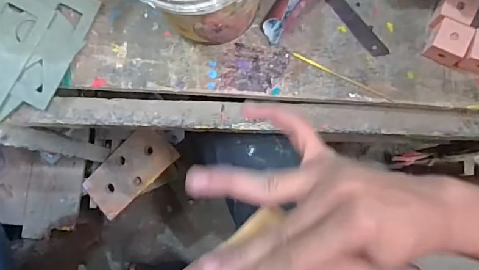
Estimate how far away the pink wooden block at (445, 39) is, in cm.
39.8
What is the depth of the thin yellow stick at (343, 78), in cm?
41.7
